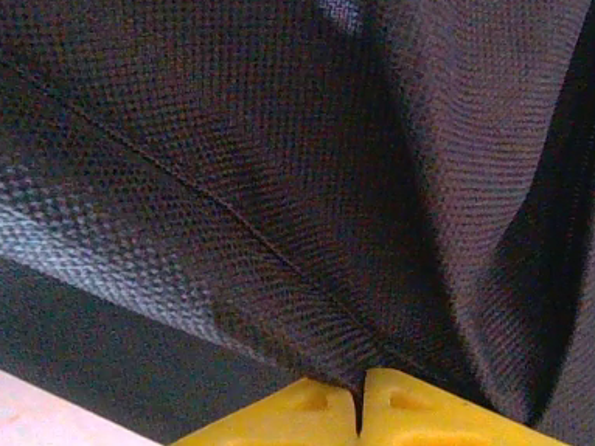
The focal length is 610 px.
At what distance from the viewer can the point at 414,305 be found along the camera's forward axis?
101mm

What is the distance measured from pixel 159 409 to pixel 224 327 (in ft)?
0.21

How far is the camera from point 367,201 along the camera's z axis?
0.327ft

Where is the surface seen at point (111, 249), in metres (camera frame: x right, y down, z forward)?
(-0.022, 0.003, 0.074)

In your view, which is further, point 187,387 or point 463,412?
point 187,387

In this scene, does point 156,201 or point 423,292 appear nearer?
point 156,201

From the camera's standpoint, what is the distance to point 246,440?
7.4cm

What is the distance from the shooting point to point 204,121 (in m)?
0.09

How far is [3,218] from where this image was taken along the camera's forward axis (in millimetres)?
71

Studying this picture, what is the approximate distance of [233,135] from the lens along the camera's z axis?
9.1 cm

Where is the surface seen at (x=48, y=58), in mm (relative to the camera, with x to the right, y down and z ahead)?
(-31, -21, 78)

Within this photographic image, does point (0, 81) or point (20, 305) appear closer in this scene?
point (0, 81)

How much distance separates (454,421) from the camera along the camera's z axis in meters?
0.07

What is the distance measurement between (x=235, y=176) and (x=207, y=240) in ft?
0.04

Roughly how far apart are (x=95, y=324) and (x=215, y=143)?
0.175 feet

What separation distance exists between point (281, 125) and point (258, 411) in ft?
0.14

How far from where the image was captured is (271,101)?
0.309ft

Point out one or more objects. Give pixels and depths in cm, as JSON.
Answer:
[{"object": "backpack fabric", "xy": [320, 114], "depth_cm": 9.7}]
